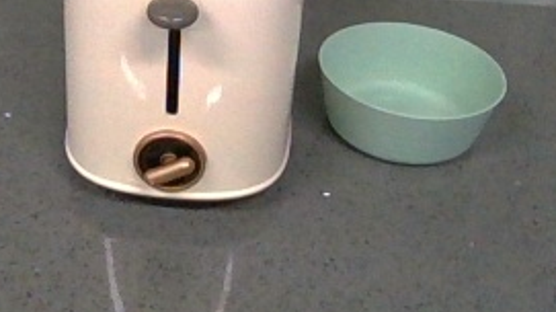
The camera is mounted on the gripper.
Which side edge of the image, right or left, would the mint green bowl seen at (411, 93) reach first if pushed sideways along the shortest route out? Right
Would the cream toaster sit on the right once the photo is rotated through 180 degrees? Yes
